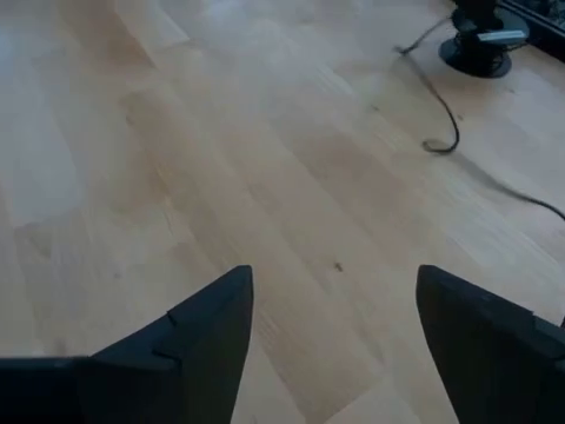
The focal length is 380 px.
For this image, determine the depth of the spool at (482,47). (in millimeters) About 325 millimeters from the camera.
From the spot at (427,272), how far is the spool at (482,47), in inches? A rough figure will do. The distance is about 12 inches.
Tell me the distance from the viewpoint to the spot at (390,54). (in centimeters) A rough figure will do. Close to 35 centimeters.
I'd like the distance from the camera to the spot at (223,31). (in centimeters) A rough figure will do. I'd estimate 36 centimeters.
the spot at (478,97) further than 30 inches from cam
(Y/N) N
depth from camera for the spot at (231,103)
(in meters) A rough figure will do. It's 0.30 meters away.
